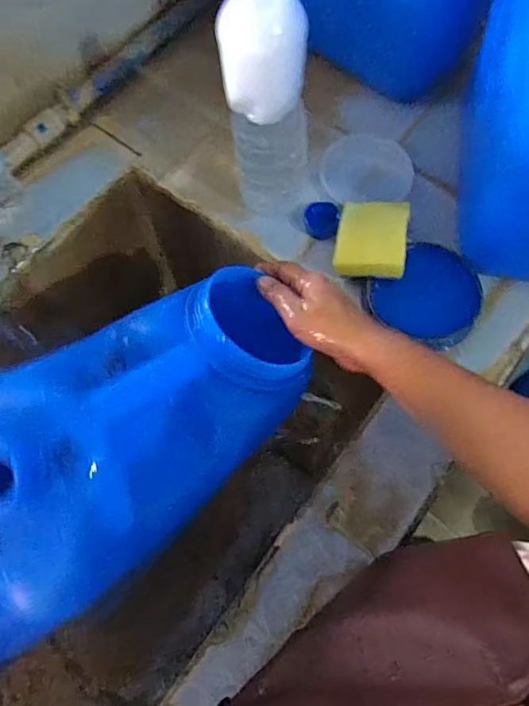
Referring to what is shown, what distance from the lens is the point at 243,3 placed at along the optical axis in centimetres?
38.0

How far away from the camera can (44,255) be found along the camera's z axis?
1.929 ft

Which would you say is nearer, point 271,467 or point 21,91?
point 21,91

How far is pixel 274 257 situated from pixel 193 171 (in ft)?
0.531

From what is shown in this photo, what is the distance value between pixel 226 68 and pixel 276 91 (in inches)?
1.84

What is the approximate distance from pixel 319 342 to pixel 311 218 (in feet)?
0.714

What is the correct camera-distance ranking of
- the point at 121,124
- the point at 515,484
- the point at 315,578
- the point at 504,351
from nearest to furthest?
the point at 515,484 < the point at 315,578 < the point at 504,351 < the point at 121,124

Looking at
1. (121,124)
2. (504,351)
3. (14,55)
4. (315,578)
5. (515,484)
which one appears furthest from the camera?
(121,124)

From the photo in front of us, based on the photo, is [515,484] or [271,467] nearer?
[515,484]

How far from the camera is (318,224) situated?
22.09 inches

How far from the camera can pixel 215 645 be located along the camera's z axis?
1.375ft

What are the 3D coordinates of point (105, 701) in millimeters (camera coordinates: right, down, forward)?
(-213, 465, 646)

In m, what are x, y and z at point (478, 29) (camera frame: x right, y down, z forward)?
(0.231, -0.349, 0.521)

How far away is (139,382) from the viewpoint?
0.321m

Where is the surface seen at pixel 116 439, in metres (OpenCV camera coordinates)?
(-0.093, 0.054, 0.303)

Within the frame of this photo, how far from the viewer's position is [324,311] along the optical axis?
0.397m

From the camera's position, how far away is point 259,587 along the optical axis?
1.430ft

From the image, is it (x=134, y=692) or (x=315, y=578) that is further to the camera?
(x=134, y=692)

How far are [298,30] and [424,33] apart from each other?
0.234 metres

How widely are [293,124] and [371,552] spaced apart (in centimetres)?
41.3

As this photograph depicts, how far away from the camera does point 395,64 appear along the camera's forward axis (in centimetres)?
59.4

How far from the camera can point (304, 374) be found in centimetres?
45.7

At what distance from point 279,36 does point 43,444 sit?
0.363 meters
